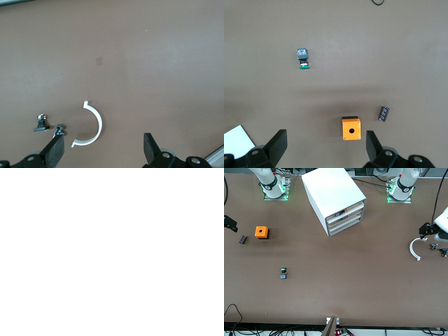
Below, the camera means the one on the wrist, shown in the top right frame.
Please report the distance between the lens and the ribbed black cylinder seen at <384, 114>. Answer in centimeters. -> 58 centimeters
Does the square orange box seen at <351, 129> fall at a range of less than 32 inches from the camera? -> Yes
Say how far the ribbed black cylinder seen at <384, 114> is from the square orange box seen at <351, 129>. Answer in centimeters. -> 15 centimeters
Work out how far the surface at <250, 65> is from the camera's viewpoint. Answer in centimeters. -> 57 centimeters
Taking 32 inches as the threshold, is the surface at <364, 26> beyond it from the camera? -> No
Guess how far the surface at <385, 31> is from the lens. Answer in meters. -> 0.55 meters
